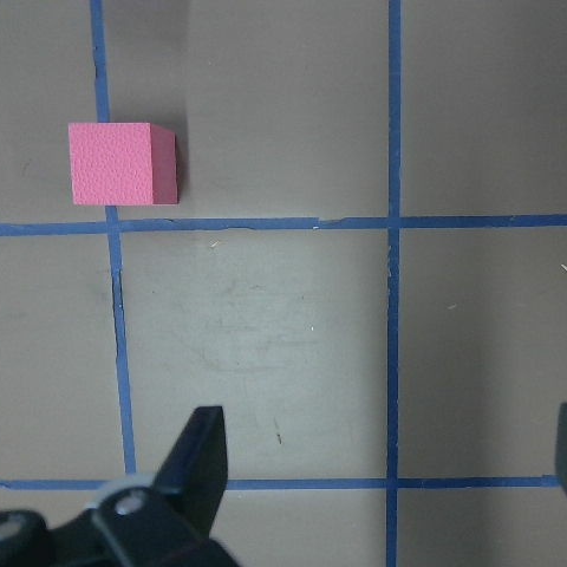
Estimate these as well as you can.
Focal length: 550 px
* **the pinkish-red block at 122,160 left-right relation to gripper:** left
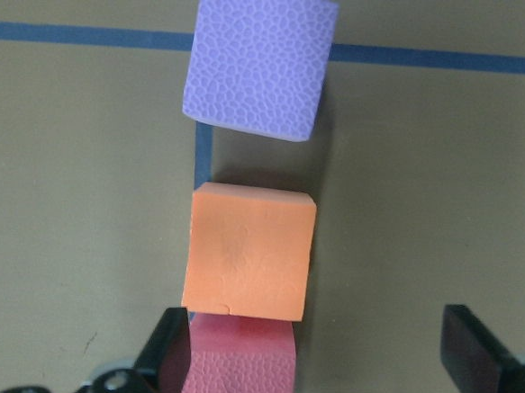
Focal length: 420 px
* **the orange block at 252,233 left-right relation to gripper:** left
